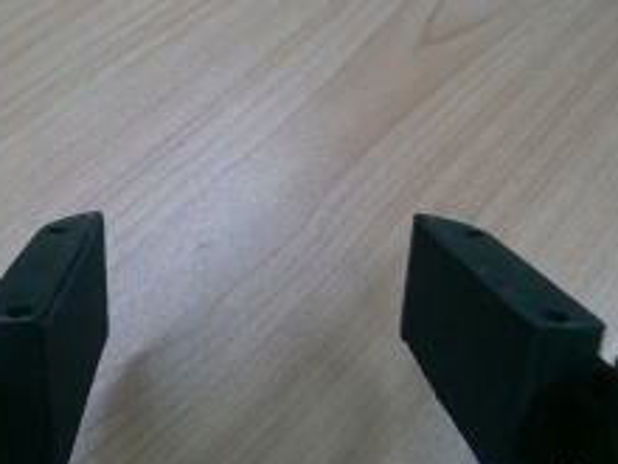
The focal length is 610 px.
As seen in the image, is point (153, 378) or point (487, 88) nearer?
point (153, 378)

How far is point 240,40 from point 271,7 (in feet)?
0.053

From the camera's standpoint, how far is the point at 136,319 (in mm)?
118

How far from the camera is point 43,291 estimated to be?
0.229 feet

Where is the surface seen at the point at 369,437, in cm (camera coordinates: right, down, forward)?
(1.0, 3.7, 11.4)

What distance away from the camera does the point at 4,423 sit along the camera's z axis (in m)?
0.066

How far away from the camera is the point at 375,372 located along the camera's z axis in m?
0.120

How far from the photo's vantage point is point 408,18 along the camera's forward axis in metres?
0.174

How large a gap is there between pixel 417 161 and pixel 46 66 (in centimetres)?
9.5

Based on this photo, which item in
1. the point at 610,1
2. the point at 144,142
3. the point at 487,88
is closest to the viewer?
the point at 144,142

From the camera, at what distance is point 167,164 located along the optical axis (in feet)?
0.452

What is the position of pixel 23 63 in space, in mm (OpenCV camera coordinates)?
(-74, -44, 147)

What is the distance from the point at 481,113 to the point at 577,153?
2.3 cm

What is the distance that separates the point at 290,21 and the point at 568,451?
127mm

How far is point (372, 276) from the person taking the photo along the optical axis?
13.1 cm

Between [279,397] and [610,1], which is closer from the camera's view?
[279,397]

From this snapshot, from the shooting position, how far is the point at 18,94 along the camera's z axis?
0.142 m

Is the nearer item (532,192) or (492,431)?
(492,431)

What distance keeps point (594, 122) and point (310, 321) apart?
3.53 inches

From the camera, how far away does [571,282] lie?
137 millimetres

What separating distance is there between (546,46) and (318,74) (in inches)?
2.45

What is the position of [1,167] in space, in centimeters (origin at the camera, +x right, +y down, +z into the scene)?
(-7.1, -1.5, 13.1)

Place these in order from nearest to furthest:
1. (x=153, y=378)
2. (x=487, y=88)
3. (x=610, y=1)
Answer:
1. (x=153, y=378)
2. (x=487, y=88)
3. (x=610, y=1)
